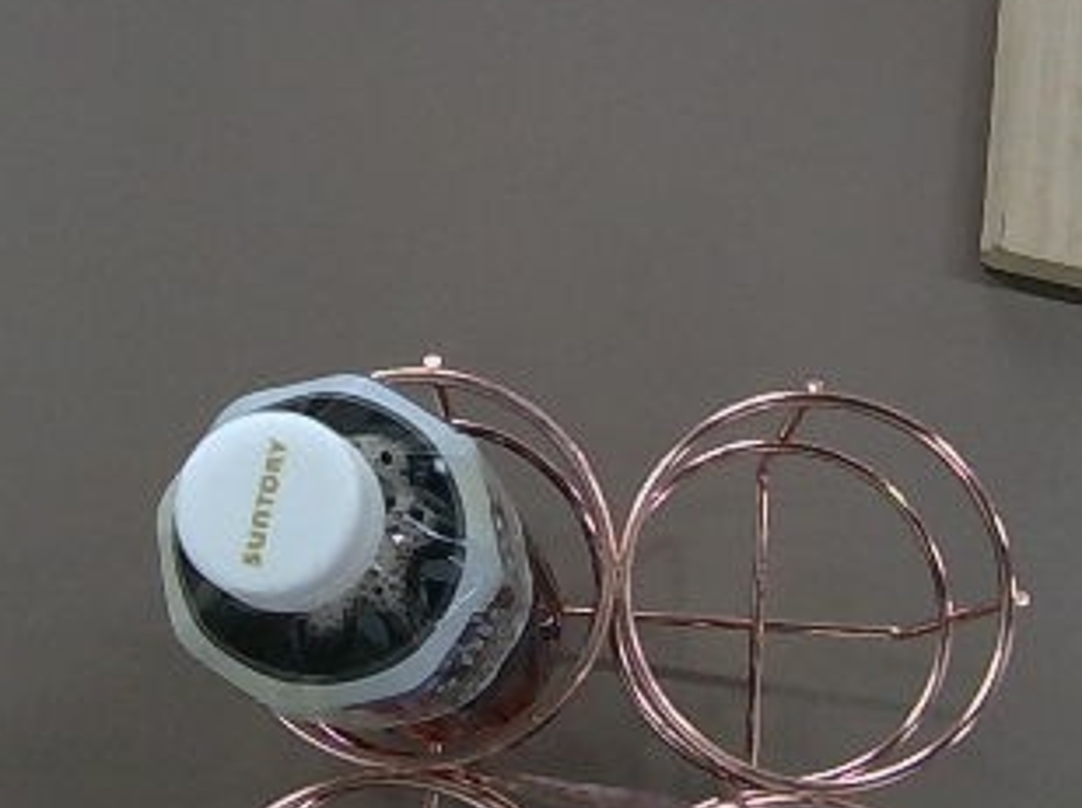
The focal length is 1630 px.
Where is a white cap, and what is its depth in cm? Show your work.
Position in the image: (281, 505)
Opposite edges: (176, 512), (383, 512)
Span in pixels = 383 - 176 = 207 px
Actual span: about 3.6 cm
Depth = focal length * actual span / span in pixels = 1630 * 3.6 / 207 = 28.3 cm
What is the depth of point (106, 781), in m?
0.449
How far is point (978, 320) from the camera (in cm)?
54.2
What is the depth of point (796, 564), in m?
0.505
